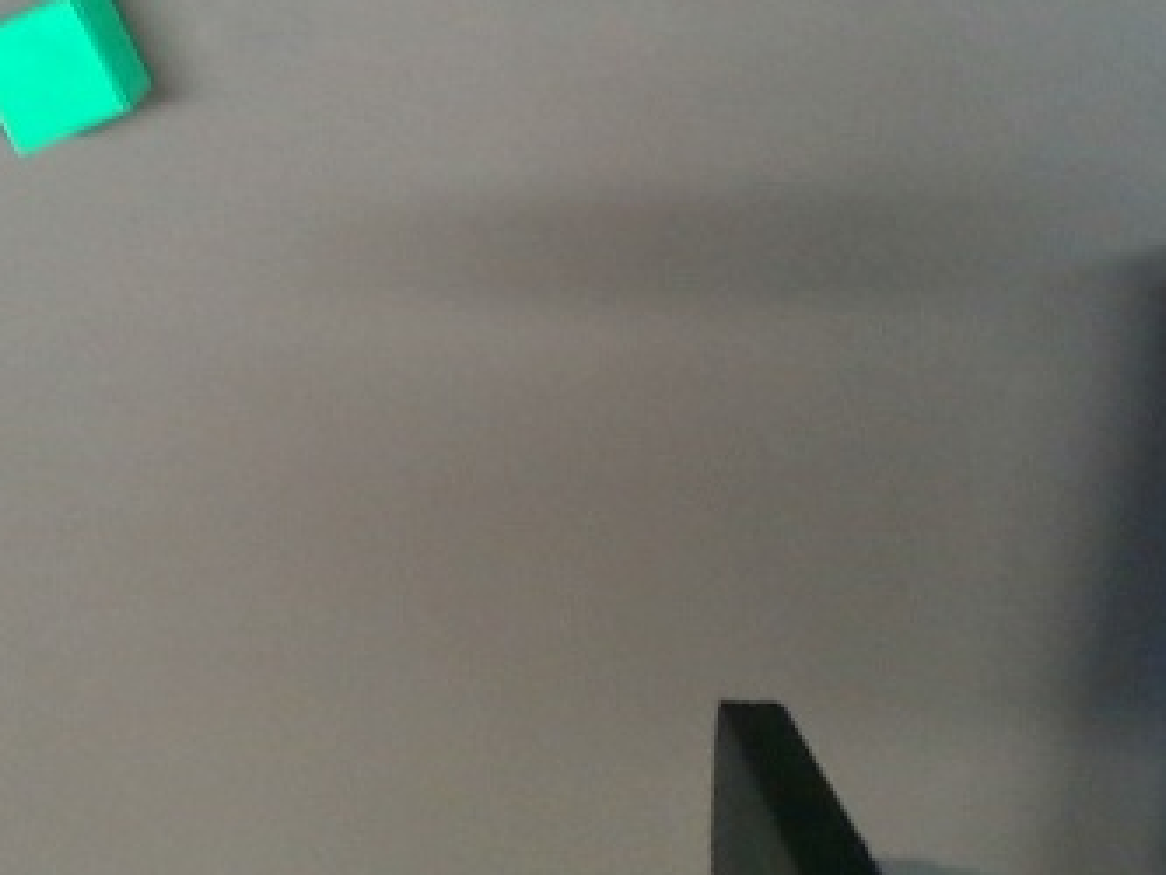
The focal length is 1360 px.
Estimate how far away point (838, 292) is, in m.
0.41
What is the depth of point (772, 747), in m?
0.14
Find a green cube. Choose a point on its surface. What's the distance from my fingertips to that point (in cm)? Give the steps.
Where the fingertips would meet: at (317, 786), depth ≈ 16.4 cm
Green cube: at (61, 68), depth ≈ 35.8 cm
Forward = object depth - fingertip depth = 35.8 - 16.4 = 19.4 cm
Right of the fingertips ≈ -8.0 cm
Down from the fingertips ≈ -11.6 cm
Total distance = sqrt(forward^2 + right^2 + down^2) = sqrt(19.4^2 + (-8.0)^2 + (-11.6)^2) = 24.0 cm
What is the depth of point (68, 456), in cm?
43.8
